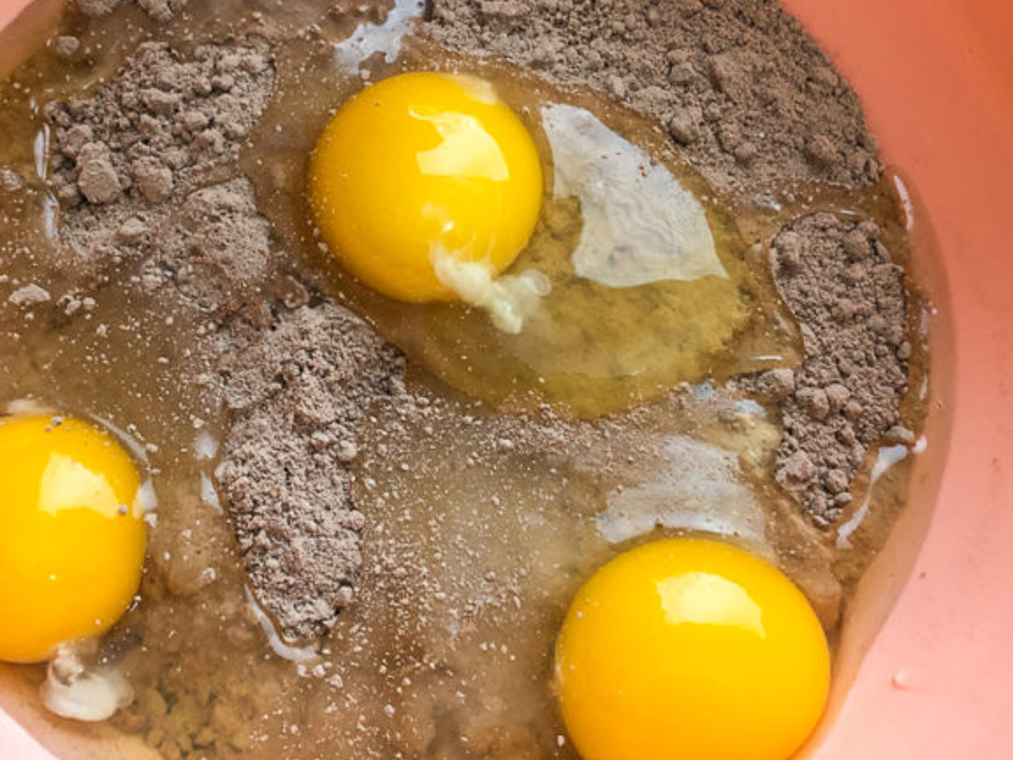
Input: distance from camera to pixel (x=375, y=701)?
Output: Relative to the camera, pixel (x=375, y=701) sits at a depth of 0.240 metres.
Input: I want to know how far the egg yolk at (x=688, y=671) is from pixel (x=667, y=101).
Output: Taking depth into account, the egg yolk at (x=688, y=671) and pixel (x=667, y=101) are 0.089 metres apart.
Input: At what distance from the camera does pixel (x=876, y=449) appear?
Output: Relative to the camera, pixel (x=876, y=449) sits at a depth of 0.251 metres.
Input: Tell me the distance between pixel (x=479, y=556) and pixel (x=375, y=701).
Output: Measured in 3D, the distance from pixel (x=479, y=556) to pixel (x=375, y=701) is 0.025 metres.
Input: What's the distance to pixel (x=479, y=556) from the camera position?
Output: The depth at pixel (x=479, y=556) is 0.244 metres.
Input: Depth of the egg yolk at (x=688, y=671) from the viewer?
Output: Measured from the camera, the egg yolk at (x=688, y=671) is 0.220 metres away.
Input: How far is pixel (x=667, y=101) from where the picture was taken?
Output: Looking through the camera, pixel (x=667, y=101) is about 0.260 metres away.
